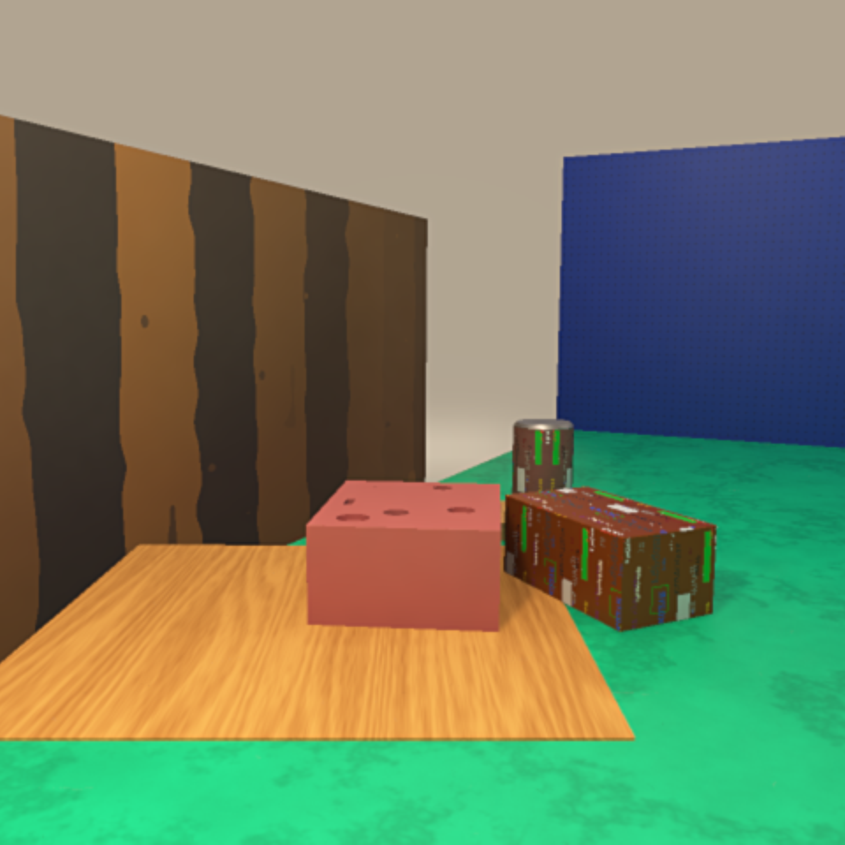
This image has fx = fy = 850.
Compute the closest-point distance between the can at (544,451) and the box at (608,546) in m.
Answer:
0.19
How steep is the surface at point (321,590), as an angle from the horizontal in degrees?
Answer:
90
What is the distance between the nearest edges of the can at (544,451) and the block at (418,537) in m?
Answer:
0.22
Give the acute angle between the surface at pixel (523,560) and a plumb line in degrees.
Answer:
0
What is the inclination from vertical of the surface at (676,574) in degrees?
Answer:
0
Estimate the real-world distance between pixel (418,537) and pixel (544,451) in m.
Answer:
0.40
